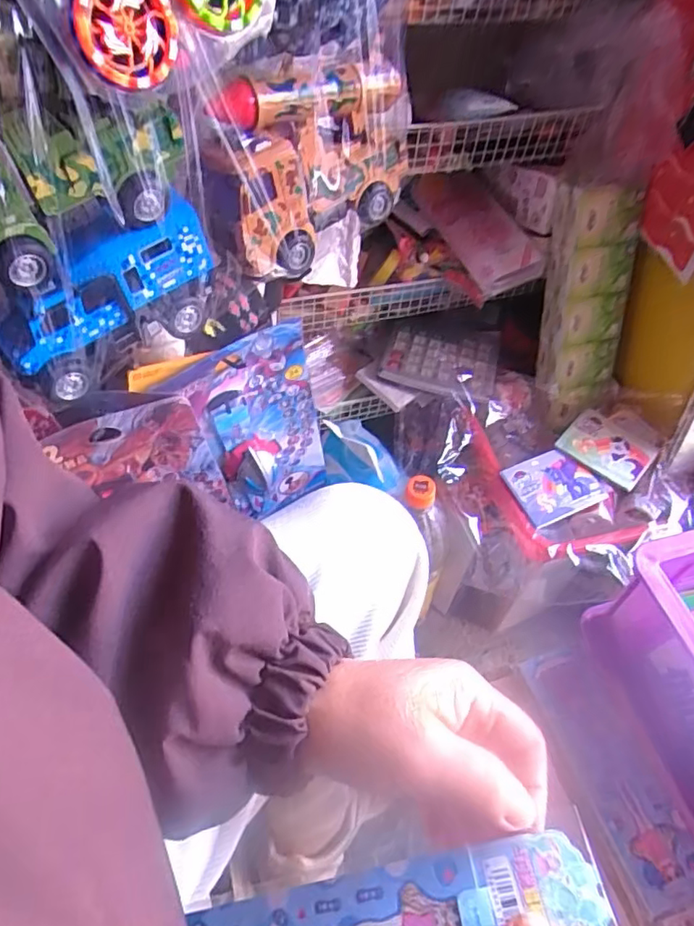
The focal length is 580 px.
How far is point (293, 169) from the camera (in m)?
0.374
